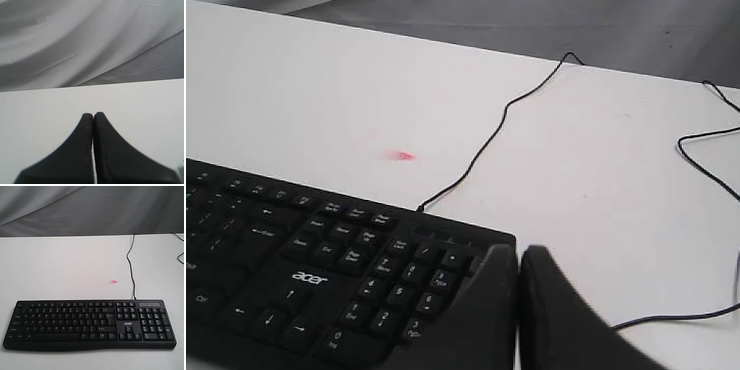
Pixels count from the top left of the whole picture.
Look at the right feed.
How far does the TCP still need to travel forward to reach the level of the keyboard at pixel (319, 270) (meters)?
0.177
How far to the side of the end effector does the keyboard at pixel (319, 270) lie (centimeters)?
left: 12.2
